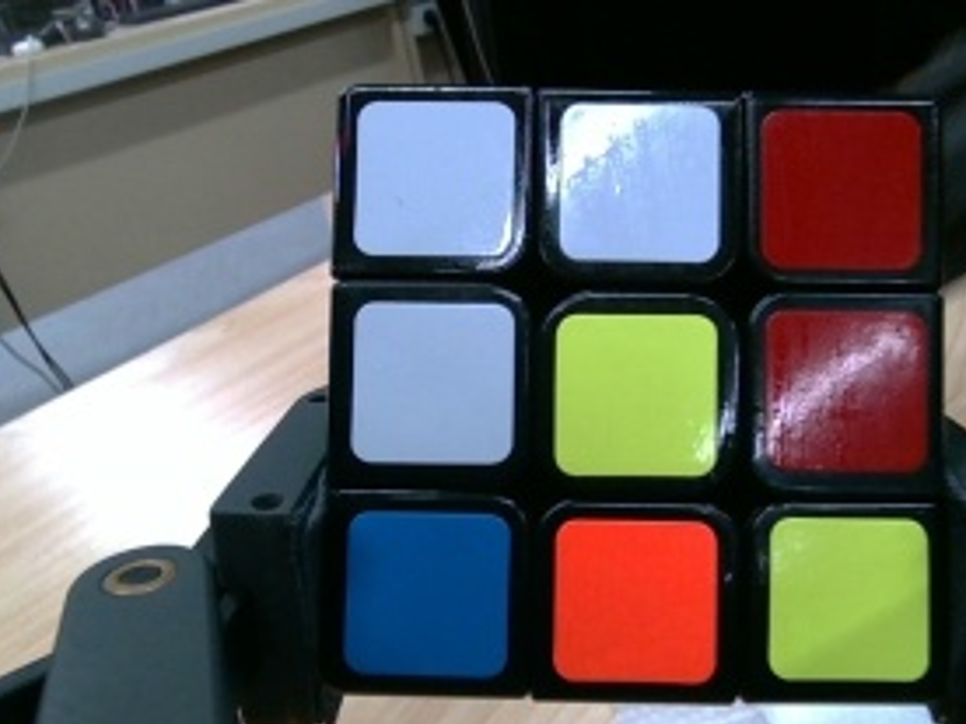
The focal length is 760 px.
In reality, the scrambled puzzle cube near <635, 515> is 6.2 centimetres wide.
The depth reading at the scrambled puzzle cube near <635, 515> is 7.7 centimetres.
